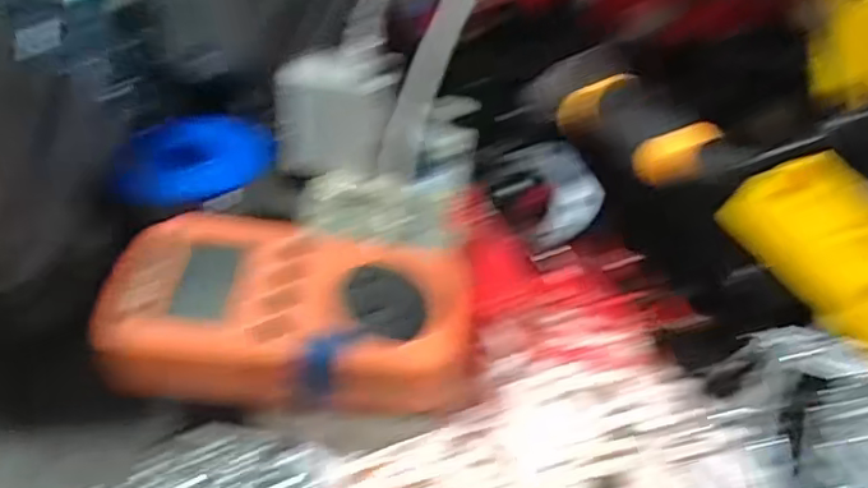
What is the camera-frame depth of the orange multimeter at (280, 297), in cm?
29.5
